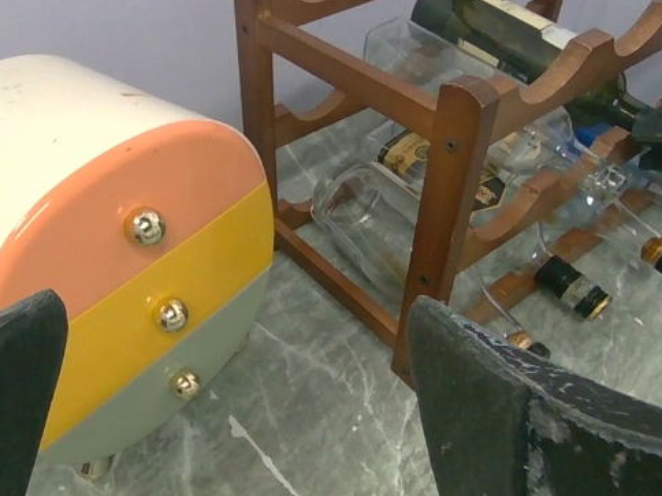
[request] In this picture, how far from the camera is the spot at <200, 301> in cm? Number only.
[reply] 39.8
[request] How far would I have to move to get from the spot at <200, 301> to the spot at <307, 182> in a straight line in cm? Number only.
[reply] 31.7
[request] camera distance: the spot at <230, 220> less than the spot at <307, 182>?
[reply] yep
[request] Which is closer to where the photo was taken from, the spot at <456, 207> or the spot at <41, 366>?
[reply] spot at <41, 366>
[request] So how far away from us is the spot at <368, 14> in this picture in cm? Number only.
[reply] 68.9
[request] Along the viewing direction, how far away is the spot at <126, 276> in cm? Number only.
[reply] 33.0
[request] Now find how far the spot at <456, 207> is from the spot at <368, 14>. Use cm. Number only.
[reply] 41.0
